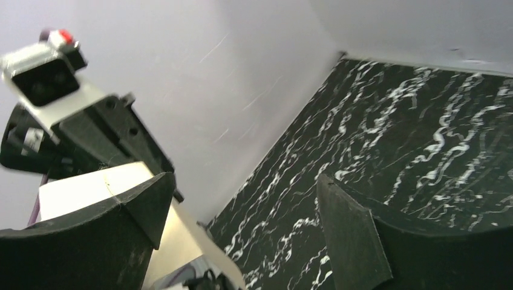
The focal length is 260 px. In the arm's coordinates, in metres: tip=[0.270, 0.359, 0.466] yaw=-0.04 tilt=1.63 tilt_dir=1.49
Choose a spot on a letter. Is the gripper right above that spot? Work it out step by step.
Letter: at (91, 187)
Where the gripper would land: below the picture
Offset right in the picture ≈ -0.102 m
Offset up in the picture ≈ 0.014 m
Picture right, in the arm's axes = (cos(yaw), sin(yaw)) = (cos(-0.04), sin(-0.04)) = (0.999, -0.040)
Picture up, in the arm's axes = (-sin(yaw), cos(yaw)) = (0.040, 0.999)
Move = offset right × picture right + offset up × picture up = -0.102 × (0.999, -0.040) + 0.014 × (0.040, 0.999) = (-0.101, 0.018) m
Goal = tip + move = (0.270, 0.359) + (-0.101, 0.018) = (0.169, 0.377) m
Length of the move = √((-0.101)² + 0.018²) = 0.103 m
Lined up (within 0.02 m)? 0.103 ≥ 0.02, so no
